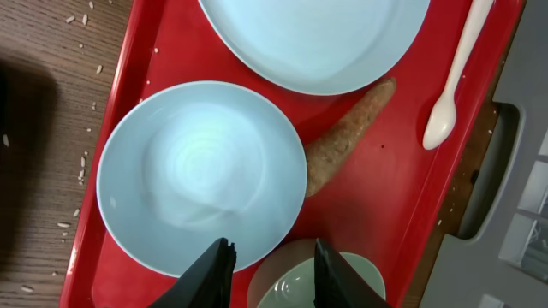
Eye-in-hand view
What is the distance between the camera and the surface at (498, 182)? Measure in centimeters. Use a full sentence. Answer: The z-distance from the camera to the surface at (498, 182) is 28.6 centimeters.
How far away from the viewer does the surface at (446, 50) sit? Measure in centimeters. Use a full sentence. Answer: In this image, the depth of the surface at (446, 50) is roughly 25.5 centimeters.
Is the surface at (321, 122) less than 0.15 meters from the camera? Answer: No
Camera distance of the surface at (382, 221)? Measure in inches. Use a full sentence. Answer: The range from the camera to the surface at (382, 221) is 10.7 inches.
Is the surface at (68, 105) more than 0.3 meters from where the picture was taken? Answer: No
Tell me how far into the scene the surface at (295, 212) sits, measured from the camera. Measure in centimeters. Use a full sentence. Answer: The surface at (295, 212) is at a depth of 18.5 centimeters.
